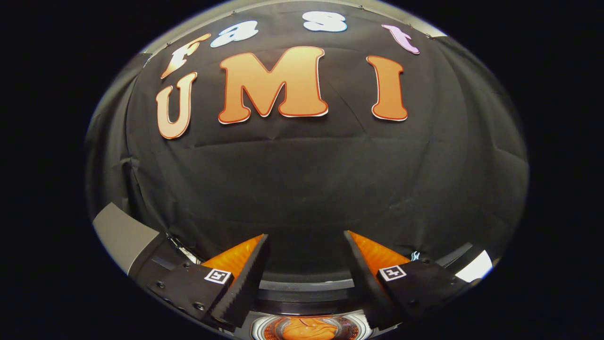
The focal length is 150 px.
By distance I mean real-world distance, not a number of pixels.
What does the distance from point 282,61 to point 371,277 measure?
0.60 metres

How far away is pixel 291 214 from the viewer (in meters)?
0.59

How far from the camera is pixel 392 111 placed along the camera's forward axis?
437 mm

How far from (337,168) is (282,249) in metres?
0.55

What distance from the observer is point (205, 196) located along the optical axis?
573mm

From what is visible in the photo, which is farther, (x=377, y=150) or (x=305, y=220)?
(x=305, y=220)

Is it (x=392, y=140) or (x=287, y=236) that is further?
(x=287, y=236)

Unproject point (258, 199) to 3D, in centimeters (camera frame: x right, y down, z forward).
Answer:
(-18.6, 12.3, 56.8)

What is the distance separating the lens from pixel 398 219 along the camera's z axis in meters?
0.64

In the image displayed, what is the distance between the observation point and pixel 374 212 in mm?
606

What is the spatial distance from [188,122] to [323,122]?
1.763ft

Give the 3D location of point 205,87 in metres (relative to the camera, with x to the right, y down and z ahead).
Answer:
(-0.392, -0.379, 0.389)

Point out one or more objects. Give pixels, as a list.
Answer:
- washing machine [306,302]
- orange clothes [309,330]

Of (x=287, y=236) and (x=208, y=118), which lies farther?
(x=287, y=236)

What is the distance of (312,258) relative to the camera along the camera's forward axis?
0.72 meters

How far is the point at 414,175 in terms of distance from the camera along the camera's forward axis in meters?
0.54

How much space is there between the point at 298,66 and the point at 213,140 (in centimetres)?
42.6

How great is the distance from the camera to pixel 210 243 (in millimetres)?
713
